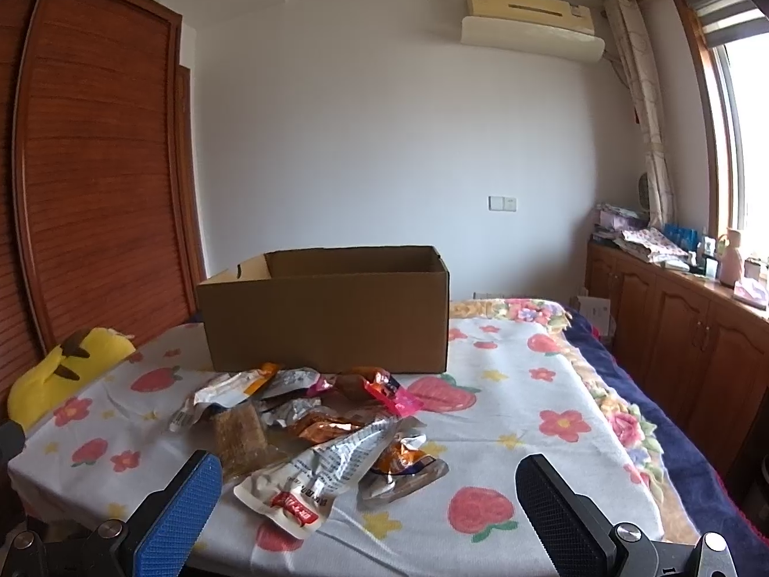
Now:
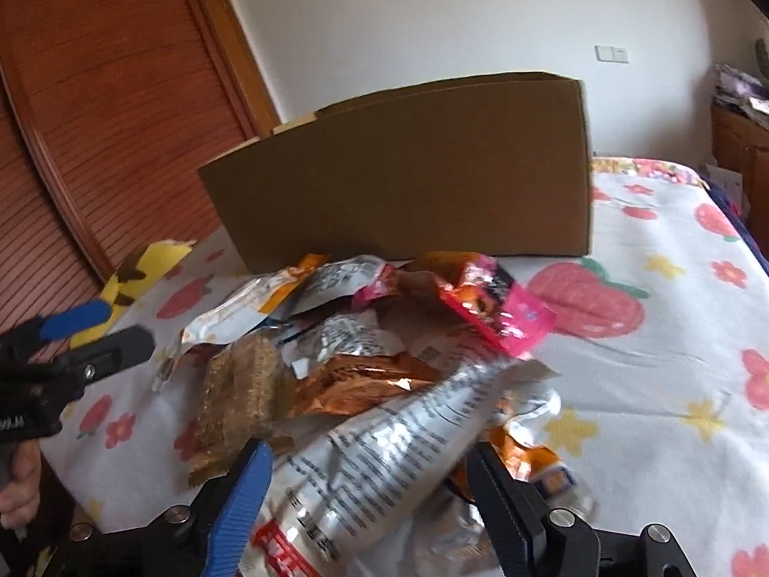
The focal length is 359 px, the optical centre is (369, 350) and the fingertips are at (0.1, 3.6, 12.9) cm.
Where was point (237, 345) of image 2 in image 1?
[235, 409]
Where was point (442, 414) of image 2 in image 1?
[367, 440]
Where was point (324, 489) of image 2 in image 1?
[310, 475]
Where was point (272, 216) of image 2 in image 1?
[246, 333]
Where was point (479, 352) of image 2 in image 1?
[384, 414]
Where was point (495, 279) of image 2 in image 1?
[390, 382]
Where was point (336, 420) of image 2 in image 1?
[312, 444]
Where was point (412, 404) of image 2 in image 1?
[352, 436]
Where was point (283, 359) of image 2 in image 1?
[264, 421]
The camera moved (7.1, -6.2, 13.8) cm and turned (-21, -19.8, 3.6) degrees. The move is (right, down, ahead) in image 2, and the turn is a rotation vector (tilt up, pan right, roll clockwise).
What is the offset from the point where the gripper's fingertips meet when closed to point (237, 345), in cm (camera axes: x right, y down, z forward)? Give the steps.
Same point in image 1: (235, 409)
Lens distortion: small
Without the rotation = (235, 409) rotated by (21, 19.8, -3.6) degrees = (365, 279)
Parallax in x = 365 - 237 = 128 px
Pixels from centre = 365 - 369 = -4 px
Depth = (focal length * move right - pixels from centre * move ahead) / parallax = (359 * 7.1 - (-4) * 13.8) / 128 = (2548.9 - (-55.2)) / 128 = 2604.1 / 128 = 20.3 cm
Right of the camera: about -7.9 cm
Down from the camera: about -0.3 cm
From the fingertips = (right, down, depth) - fingertips = (-7.9, -0.3, 20.3) - (0.1, 3.6, 12.9) = (-8.0, -3.9, 7.4) cm
Between the fingers? no
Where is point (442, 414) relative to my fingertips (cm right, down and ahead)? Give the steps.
Same point in image 1: (367, 440)
Lens distortion: small
Without the rotation = (367, 440) rotated by (21, 19.8, -3.6) degrees = (498, 302)
Parallax in y = 302 - 414 = -112 px
Pixels from centre = 302 - 350 = -48 px
Depth = (focal length * move down - pixels from centre * move ahead) / parallax = (359 * (-6.2) - (-48) * 13.8) / (-112) = (-2225.8 - (-662.4)) / (-112) = -1563.4 / (-112) = 14.0 cm
Right of the camera = (x - centre x) * depth / focal length = (442 - 369) * 14.0 / 359 = 2.8 cm
Down from the camera = (y - centre y) * depth / focal length = (414 - 350) * 14.0 / 359 = 2.5 cm
From the fingertips = (right, down, depth) - fingertips = (2.8, 2.5, 14.0) - (0.1, 3.6, 12.9) = (2.7, -1.1, 1.1) cm
Between the fingers? maybe
